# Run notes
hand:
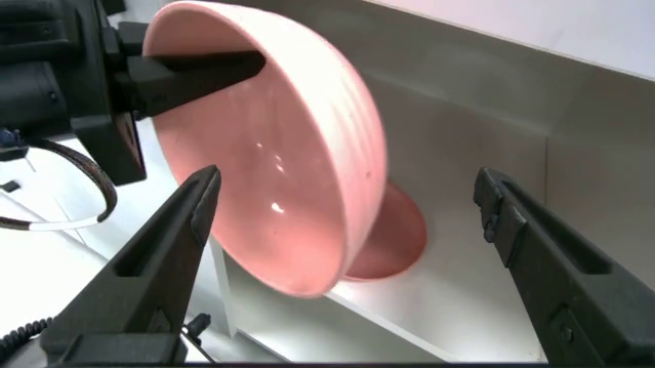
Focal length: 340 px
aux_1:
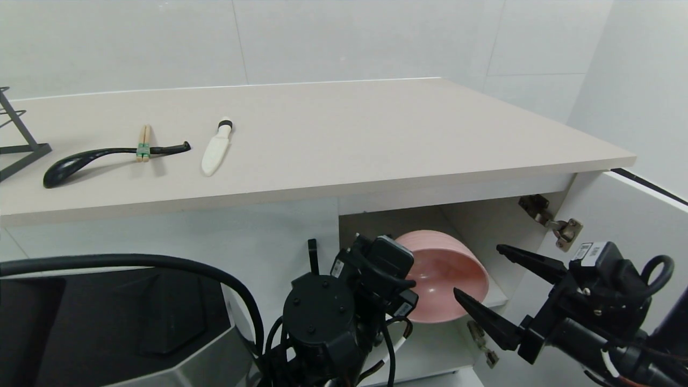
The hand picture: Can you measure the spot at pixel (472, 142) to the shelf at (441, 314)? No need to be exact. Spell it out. Two hundred seventy millimetres.
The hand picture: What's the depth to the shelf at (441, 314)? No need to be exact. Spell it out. Three hundred twenty-nine millimetres.
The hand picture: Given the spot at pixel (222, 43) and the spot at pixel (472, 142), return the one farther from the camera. The spot at pixel (472, 142).
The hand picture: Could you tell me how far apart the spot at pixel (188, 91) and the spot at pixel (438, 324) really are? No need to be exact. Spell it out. Two hundred ninety-nine millimetres.
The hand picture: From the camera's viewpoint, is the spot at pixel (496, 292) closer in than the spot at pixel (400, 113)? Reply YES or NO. YES.
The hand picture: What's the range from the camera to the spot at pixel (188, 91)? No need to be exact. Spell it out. One hundred sixty-eight millimetres.
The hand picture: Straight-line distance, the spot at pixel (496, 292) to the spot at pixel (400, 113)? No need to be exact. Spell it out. Two hundred ninety-eight millimetres.
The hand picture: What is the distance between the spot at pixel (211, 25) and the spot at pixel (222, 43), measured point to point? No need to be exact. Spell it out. Thirteen millimetres.
